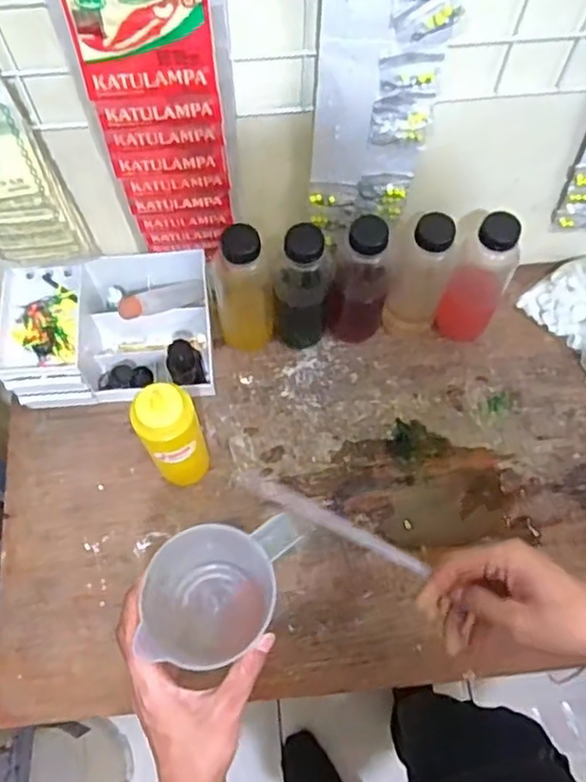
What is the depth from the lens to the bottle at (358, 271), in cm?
75.5
